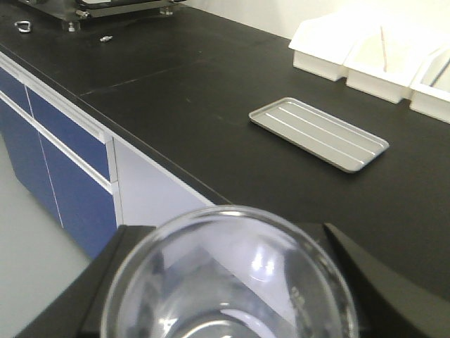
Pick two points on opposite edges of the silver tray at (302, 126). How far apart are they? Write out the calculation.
Real size ~ 23.9 cm
Edges: (261, 107), (372, 159)
Apparent size = sqrt((372 - 261)**2 + (159 - 107)**2) = 123 px
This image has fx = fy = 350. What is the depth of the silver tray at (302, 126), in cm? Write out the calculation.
Depth = focal length * real size / apparent size = 350 * 23.9 / 123 = 68.0 cm
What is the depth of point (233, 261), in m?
0.108
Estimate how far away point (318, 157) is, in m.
0.607
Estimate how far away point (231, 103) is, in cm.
77.6
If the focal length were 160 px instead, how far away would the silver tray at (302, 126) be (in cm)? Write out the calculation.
Depth = focal length * real size / apparent size = 160 * 23.9 / 123 = 31.1 cm
